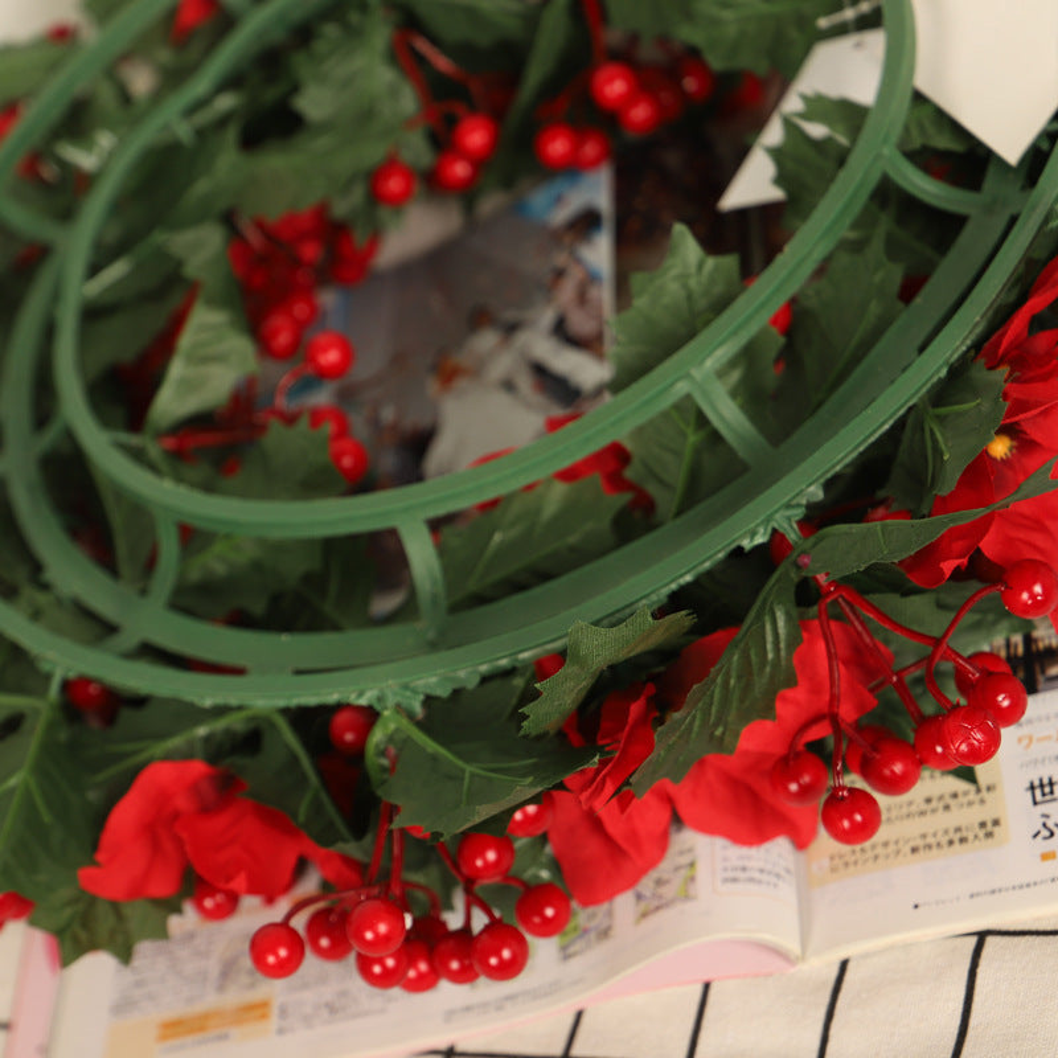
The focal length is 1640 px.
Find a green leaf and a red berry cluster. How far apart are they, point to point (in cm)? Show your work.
Green leaf: pixel (467, 761), depth ≈ 35.7 cm
Red berry cluster: pixel (414, 936), depth ≈ 37.2 cm
Difference in the image plane ≈ 4.4 cm
Depth difference = 37.2 − 35.7 = 1.5 cm
Total distance = √(difference in the image plane² + depth difference²) = √(4.4² + 1.5²) = 4.6 cm
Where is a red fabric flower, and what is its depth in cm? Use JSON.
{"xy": [200, 840], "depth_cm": 37.8}
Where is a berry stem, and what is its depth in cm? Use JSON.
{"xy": [944, 644], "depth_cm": 34.0}
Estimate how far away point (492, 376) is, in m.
0.47
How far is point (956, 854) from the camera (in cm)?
37.1
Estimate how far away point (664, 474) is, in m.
0.38
